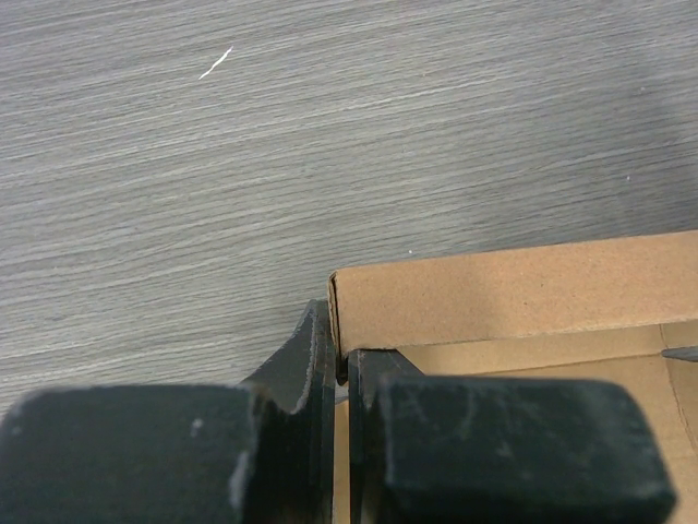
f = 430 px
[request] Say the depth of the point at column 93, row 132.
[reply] Approximately 223mm
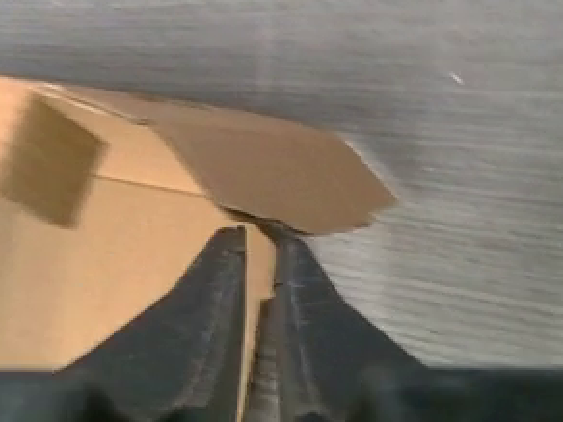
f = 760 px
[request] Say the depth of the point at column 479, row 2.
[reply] Approximately 185mm
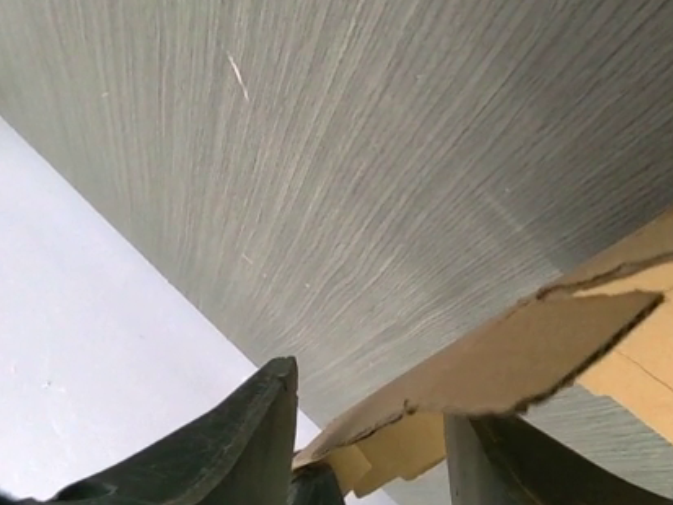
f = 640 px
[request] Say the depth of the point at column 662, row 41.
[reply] Approximately 155mm
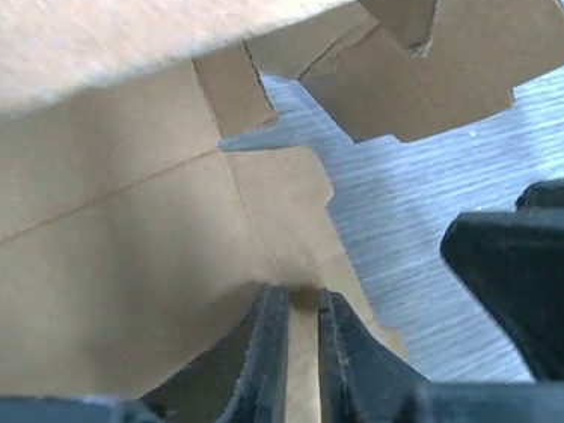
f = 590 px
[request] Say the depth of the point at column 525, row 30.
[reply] Approximately 100mm
